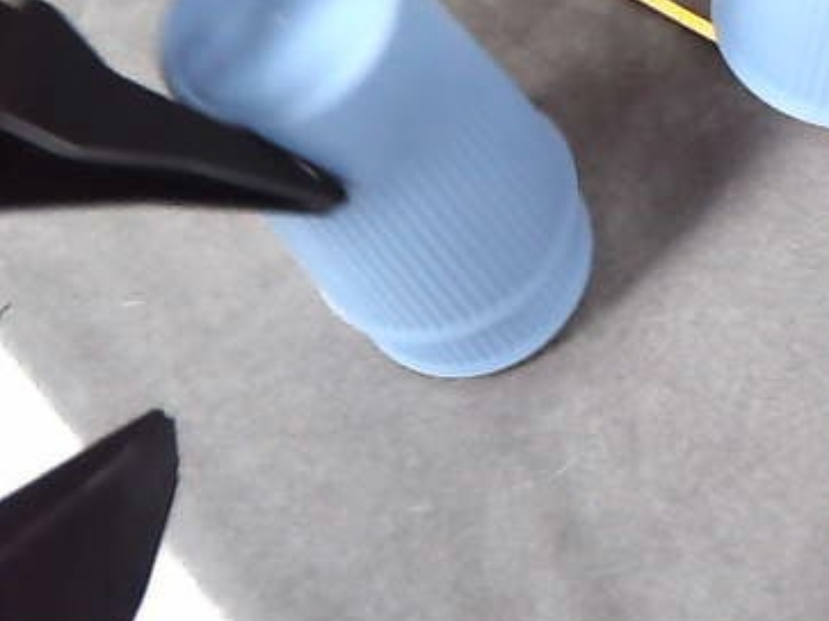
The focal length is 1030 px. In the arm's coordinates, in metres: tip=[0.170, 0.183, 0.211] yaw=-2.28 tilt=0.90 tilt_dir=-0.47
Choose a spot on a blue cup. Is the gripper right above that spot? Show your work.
Blue cup: pixel (302, 37)
Spot straight below the gripper: (696, 616)
Gap right in the picture ~ -0.057 m
Gap up in the picture ~ 0.095 m
Picture right, in the arm's axes = (cos(yaw), sin(yaw)) = (cos(-2.28), sin(-2.28)) = (-0.651, -0.759)
Picture up, in the arm's axes = (-sin(yaw), cos(yaw)) = (0.759, -0.651)
Move = gap right * picture right + gap up * picture up = -0.057 * (-0.651, -0.759) + 0.095 * (0.759, -0.651) = (0.109, -0.019) m
New position = tip + move = (0.170, 0.183) + (0.109, -0.019) = (0.279, 0.164) m
Length of the move = sqrt(0.109**2 + (-0.019)**2) = 0.111 m
Lined up (within 0.02 m)? 0.111 >= 0.02, so no
